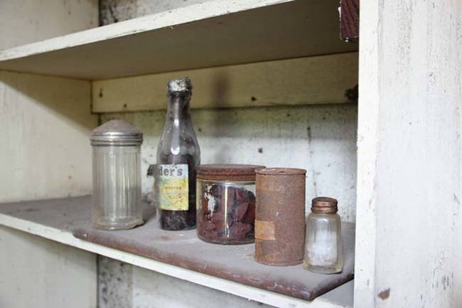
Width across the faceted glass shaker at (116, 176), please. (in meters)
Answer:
Looks like 0.069 meters.
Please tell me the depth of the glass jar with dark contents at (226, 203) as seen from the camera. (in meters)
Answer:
Looks like 0.844 meters.
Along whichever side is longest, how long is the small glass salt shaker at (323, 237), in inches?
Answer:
Probably 3.3 inches.
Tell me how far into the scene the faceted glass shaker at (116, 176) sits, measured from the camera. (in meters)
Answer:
I'd say 1.003 meters.
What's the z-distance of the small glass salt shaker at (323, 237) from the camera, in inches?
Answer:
Estimated at 29.2 inches.
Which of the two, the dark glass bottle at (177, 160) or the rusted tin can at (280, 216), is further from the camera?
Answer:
The dark glass bottle lies farther out.
